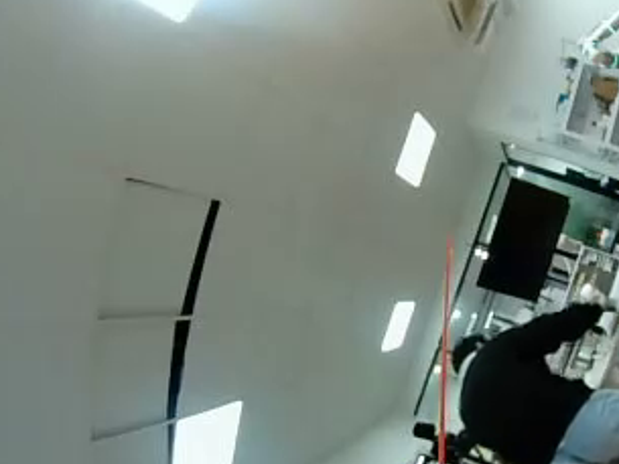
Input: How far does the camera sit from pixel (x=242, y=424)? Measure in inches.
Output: approximately 109.2 in
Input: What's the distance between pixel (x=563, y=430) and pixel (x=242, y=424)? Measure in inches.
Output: approximately 90.1 in
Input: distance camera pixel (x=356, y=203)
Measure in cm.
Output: approximately 324.2 cm
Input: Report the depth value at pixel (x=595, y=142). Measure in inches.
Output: approximately 140.7 in
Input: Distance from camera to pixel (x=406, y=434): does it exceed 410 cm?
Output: yep
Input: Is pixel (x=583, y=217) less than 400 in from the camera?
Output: yep
